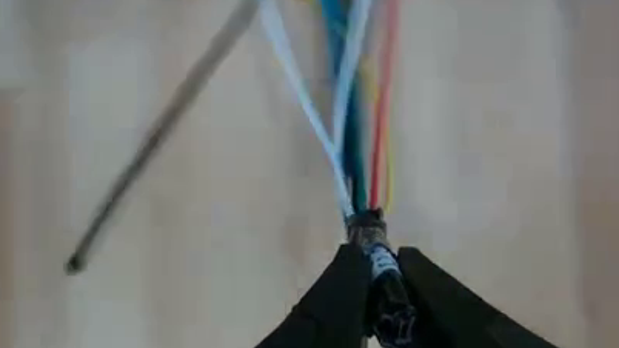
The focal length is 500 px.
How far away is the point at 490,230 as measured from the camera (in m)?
0.169

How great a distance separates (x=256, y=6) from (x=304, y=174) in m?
0.076

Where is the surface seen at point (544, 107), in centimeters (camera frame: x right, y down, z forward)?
(7.9, -2.3, 16.5)

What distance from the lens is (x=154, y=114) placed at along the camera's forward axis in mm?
237

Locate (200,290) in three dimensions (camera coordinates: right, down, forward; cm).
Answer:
(-4.7, 5.1, 21.9)

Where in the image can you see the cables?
(358, 90)

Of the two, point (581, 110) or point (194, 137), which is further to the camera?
point (194, 137)

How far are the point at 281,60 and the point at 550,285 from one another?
0.134m

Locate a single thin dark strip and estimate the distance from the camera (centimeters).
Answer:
(163,114), 23.4 centimeters

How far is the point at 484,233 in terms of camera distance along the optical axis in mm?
170

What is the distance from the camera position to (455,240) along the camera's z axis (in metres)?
0.174

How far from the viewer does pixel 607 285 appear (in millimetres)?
153

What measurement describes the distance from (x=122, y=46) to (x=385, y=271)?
8.07 inches

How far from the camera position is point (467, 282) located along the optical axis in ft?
0.563

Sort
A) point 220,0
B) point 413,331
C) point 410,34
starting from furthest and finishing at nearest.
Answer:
point 220,0 > point 410,34 > point 413,331

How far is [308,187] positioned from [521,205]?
0.263 ft

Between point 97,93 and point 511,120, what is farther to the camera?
point 97,93

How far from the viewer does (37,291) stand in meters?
0.262

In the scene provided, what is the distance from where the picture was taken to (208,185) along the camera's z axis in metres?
0.221
